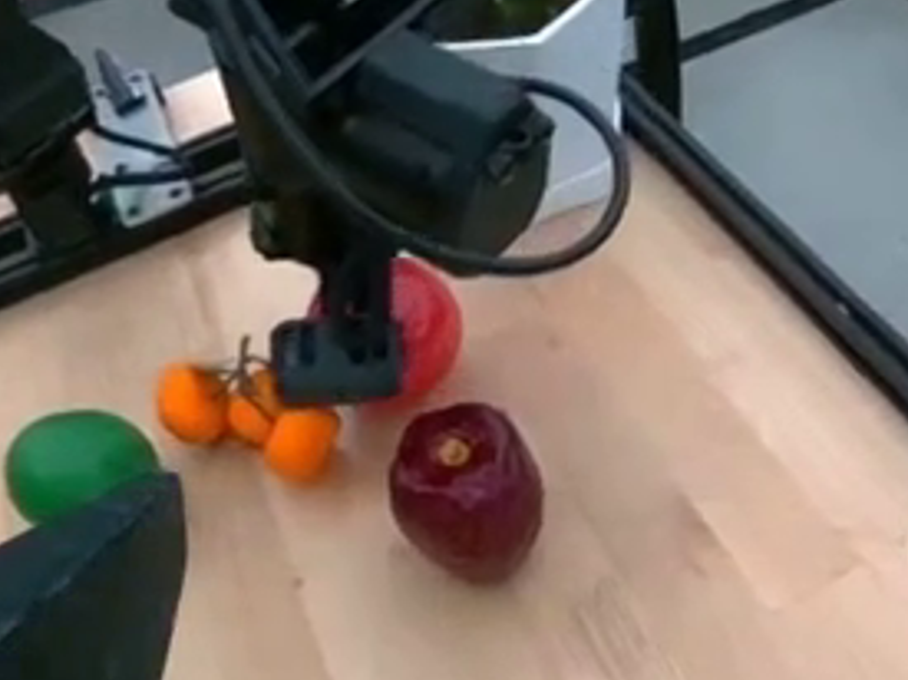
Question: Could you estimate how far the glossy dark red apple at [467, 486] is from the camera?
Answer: 45.1 centimetres

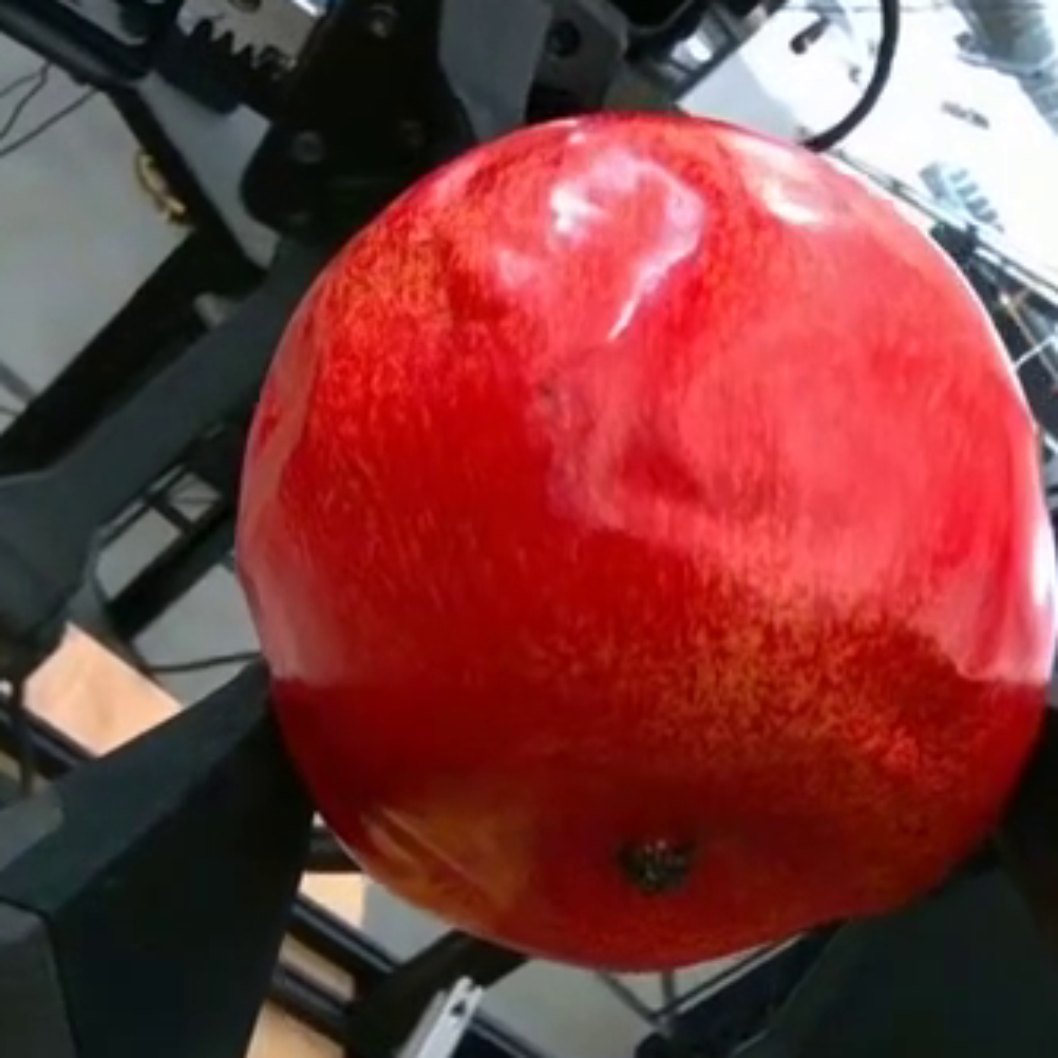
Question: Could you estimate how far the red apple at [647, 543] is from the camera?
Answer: 7.2 centimetres

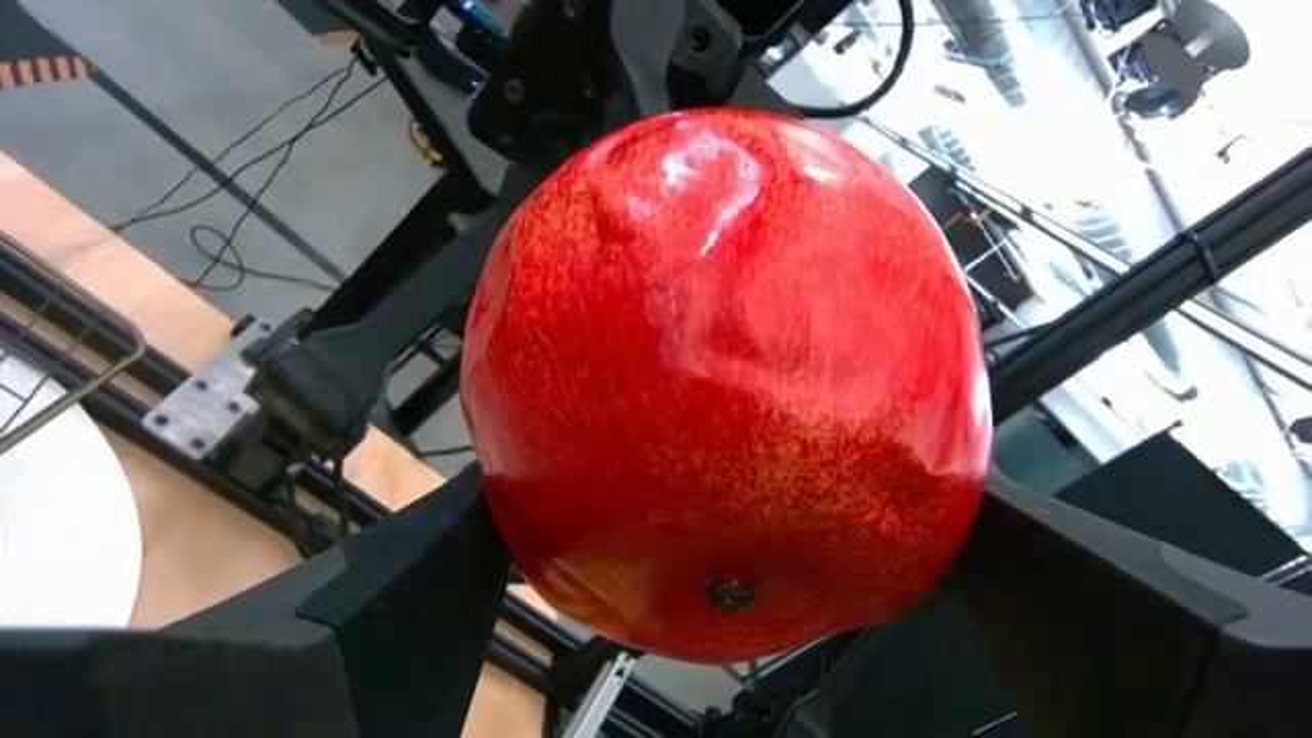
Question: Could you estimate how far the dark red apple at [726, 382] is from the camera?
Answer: 7.3 centimetres

